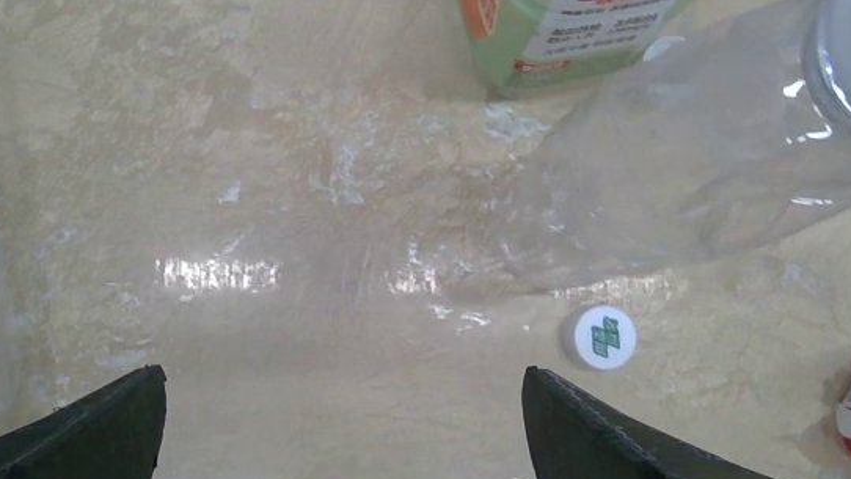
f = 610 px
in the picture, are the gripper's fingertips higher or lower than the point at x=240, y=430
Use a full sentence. In the picture, the gripper's fingertips appear higher than the point at x=240, y=430.
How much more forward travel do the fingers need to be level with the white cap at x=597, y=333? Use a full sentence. Along where the gripper points, the separation between its tips and the white cap at x=597, y=333 is 0.082 metres.
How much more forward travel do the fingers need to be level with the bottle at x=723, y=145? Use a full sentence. Along where the gripper points, the separation between its tips and the bottle at x=723, y=145 is 0.017 metres.
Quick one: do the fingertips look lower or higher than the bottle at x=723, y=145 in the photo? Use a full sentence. In the photo, the fingertips appear lower than the bottle at x=723, y=145.
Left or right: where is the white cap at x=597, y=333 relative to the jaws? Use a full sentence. The white cap at x=597, y=333 lies to the gripper's right.
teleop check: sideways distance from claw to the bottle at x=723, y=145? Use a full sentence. To line the gripper up with the bottle at x=723, y=145, it needs to move 0.076 metres right.
